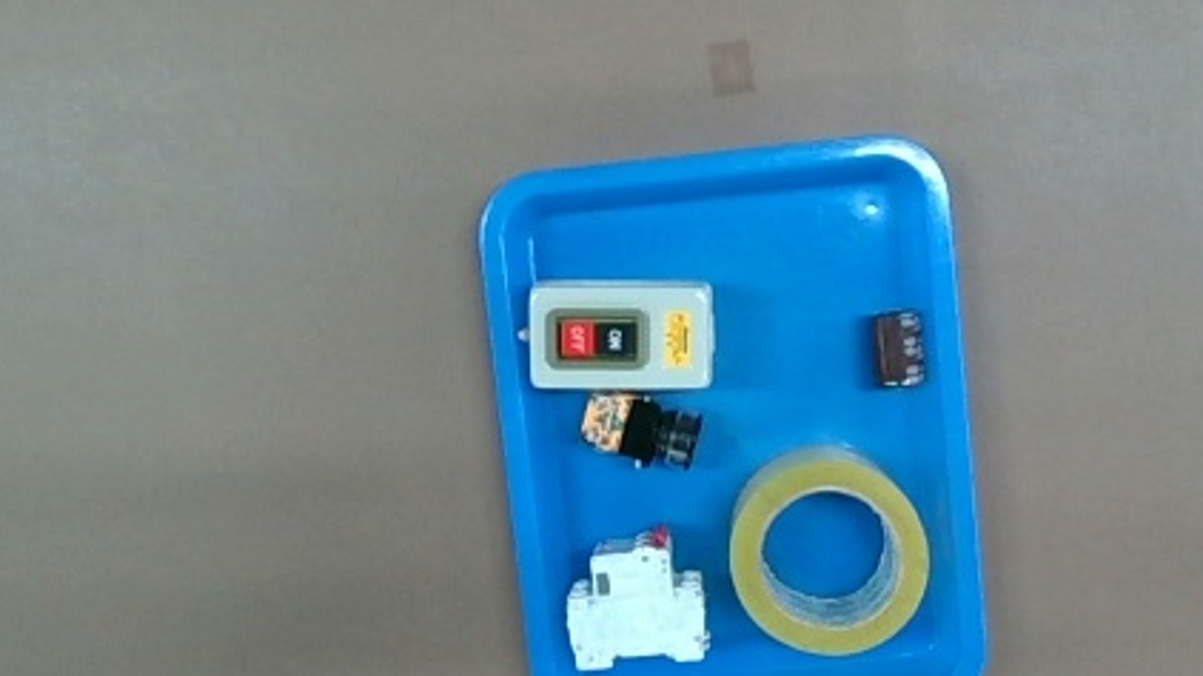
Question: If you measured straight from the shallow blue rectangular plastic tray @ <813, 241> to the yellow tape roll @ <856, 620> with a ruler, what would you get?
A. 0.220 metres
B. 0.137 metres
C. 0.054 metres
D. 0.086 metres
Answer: A

